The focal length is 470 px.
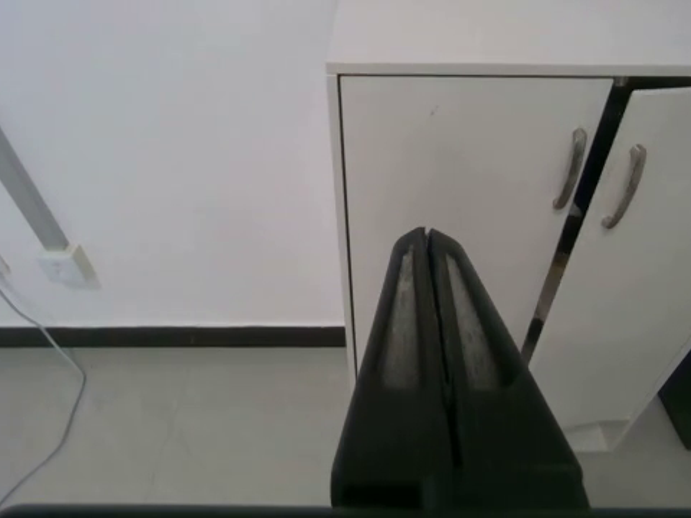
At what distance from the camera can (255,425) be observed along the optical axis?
1083 millimetres

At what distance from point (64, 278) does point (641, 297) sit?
111.6 centimetres

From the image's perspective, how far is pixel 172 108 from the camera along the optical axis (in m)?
0.811

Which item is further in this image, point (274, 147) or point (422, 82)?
point (274, 147)

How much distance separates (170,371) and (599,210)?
3.409ft

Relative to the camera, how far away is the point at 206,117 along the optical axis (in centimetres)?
81.9

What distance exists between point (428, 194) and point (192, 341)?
889 mm

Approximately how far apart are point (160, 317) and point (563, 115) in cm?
102.3

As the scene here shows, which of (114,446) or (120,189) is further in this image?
(114,446)

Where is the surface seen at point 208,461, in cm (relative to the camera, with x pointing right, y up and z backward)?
(-29.5, -43.7, -103.0)

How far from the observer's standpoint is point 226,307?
1.144 meters

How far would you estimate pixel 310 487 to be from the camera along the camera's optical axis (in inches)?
38.62

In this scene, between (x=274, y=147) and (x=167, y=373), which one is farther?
(x=167, y=373)

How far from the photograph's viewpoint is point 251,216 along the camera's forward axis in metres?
0.954

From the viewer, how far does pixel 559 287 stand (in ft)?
2.090

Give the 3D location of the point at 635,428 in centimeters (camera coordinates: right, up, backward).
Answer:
(67.0, -39.2, -101.6)

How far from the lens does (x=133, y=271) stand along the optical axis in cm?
107.5

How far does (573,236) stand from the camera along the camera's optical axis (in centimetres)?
57.4

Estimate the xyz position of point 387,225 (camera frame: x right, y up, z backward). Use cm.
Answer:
(5.1, 4.0, -56.2)

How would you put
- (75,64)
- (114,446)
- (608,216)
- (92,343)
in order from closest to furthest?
(608,216) < (75,64) < (114,446) < (92,343)

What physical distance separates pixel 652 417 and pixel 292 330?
2.898 ft

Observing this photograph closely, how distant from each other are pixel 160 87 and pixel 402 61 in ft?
1.667

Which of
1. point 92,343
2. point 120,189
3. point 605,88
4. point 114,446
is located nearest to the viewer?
point 605,88
